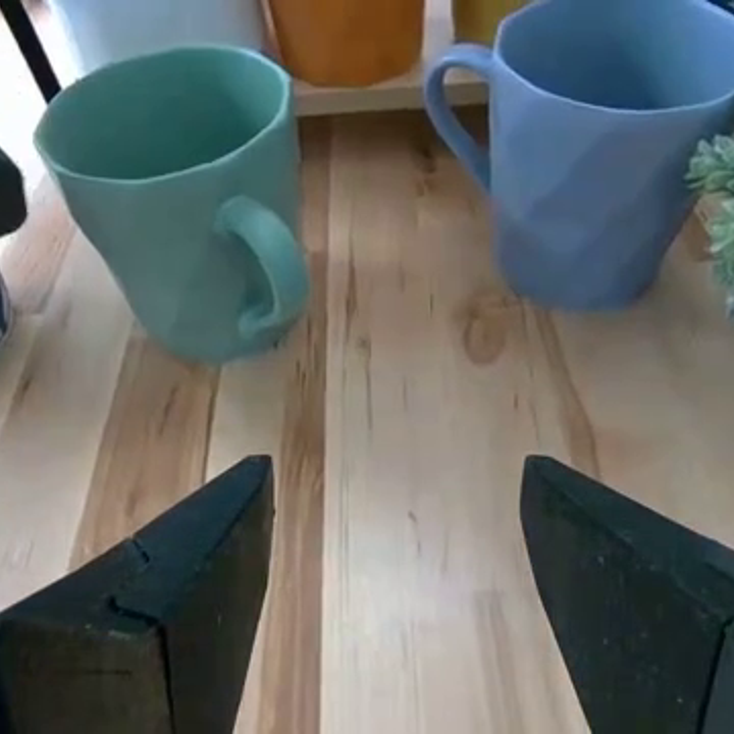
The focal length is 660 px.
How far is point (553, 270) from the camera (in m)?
0.268
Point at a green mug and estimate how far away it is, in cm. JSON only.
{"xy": [168, 133], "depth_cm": 26.6}
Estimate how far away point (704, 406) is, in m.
0.249
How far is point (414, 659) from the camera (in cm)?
20.0
